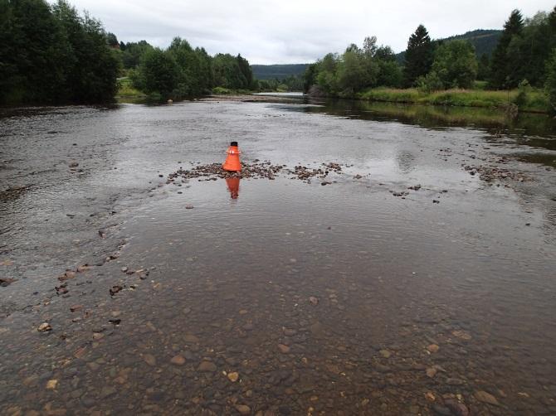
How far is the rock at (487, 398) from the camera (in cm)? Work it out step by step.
Endpoints: (474, 393), (499, 404)
Real size ~ 35.6 cm
Size in pixels = sqrt((499 - 474)**2 + (404 - 393)**2) = 27 px
Focal length ~ 360 px
Depth = focal length * real size / size in pixels = 360 * 35.6 / 27 = 474.7 cm
